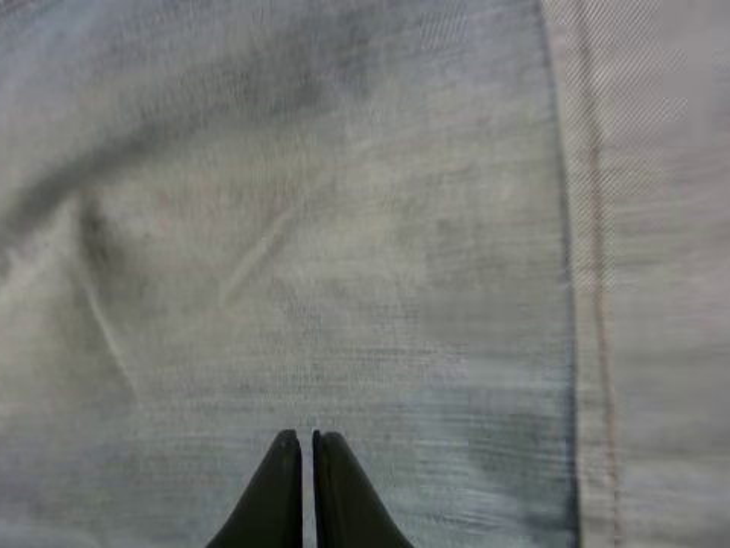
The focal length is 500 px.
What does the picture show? A close-up of faded, wrinkled fabric with a stitched seam down the right side, and two dark gripper tips at the bottom.
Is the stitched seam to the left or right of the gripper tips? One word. Right
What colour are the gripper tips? The gripper tips are black.
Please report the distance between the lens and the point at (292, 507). 6.5 centimetres
